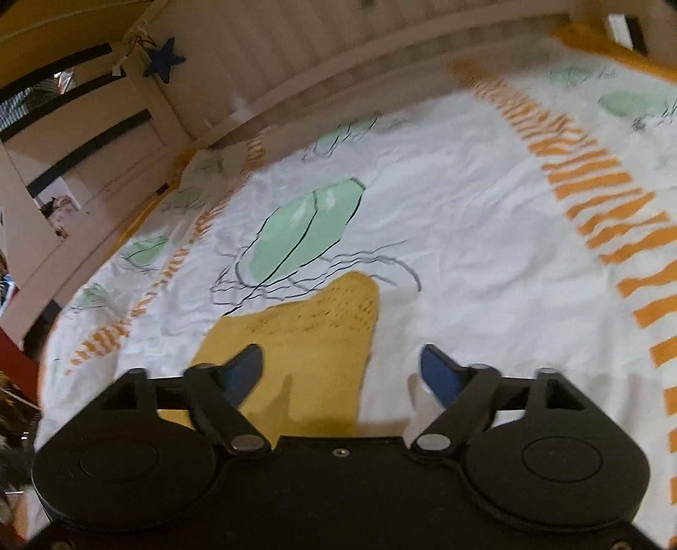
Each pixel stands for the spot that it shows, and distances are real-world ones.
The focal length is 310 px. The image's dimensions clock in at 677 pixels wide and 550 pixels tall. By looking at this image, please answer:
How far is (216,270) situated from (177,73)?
1.20m

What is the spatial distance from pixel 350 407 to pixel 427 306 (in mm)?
97

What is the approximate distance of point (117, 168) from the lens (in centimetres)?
97.7

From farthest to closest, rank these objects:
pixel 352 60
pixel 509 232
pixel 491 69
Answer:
1. pixel 352 60
2. pixel 491 69
3. pixel 509 232

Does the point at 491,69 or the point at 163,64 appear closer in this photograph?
the point at 491,69

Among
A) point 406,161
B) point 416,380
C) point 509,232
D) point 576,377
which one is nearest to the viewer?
point 576,377

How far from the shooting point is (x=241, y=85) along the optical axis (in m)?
1.10

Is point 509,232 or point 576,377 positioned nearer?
point 576,377

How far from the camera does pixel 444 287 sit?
242 mm

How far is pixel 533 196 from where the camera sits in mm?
265

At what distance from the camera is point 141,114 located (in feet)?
3.48

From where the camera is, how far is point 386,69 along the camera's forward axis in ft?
3.14

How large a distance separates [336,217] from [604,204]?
0.34m

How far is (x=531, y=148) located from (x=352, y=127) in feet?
1.97

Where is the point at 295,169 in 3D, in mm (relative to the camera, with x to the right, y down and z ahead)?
(-120, -282, 781)

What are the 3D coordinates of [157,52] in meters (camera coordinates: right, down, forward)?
(-0.837, -1.022, 0.963)

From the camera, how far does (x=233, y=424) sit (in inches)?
2.45

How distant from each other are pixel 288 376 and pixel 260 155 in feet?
3.38

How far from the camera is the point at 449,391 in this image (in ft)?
0.32

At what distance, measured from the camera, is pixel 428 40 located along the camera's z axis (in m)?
0.84

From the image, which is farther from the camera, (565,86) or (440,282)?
(565,86)

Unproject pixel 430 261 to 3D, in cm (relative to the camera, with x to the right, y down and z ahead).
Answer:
(7.9, -1.5, 27.4)

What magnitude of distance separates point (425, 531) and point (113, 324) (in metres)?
0.72
